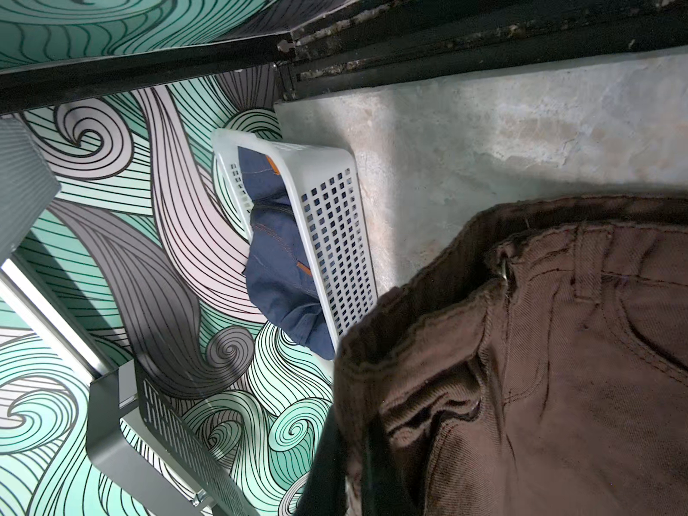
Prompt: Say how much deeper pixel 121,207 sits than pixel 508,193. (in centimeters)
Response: 20.0

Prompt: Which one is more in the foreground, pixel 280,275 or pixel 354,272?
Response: pixel 354,272

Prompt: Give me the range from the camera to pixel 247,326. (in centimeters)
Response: 59.1

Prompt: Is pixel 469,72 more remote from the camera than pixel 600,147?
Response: yes

